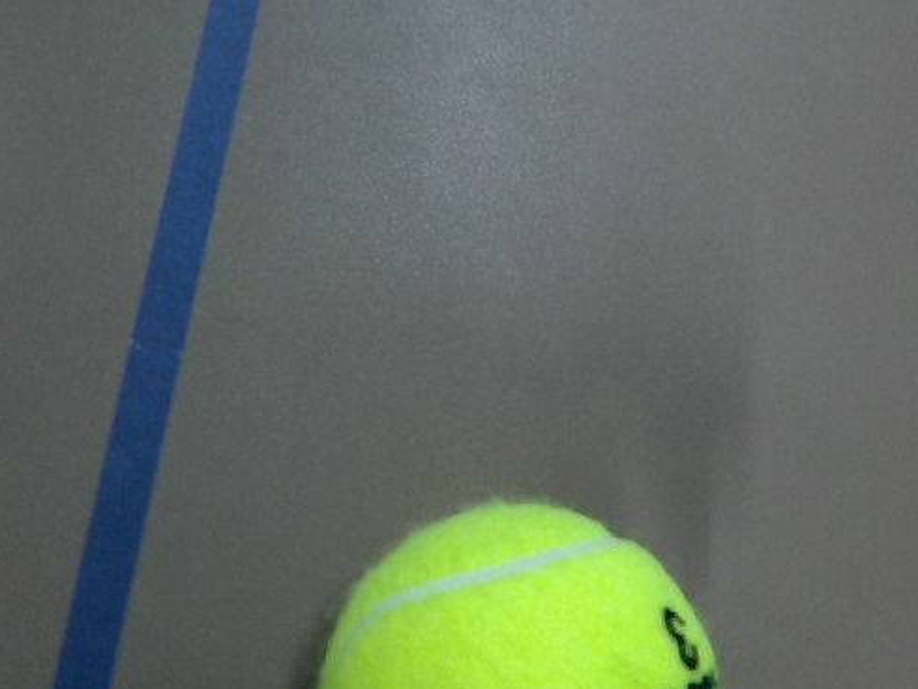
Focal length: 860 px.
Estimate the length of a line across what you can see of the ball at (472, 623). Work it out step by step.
Real span: about 6.1 cm
Endpoints: (336, 623), (699, 623)
Span in pixels = 699 - 336 = 363 px
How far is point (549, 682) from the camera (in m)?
0.13
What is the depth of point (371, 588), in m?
0.14
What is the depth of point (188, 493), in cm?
17.7
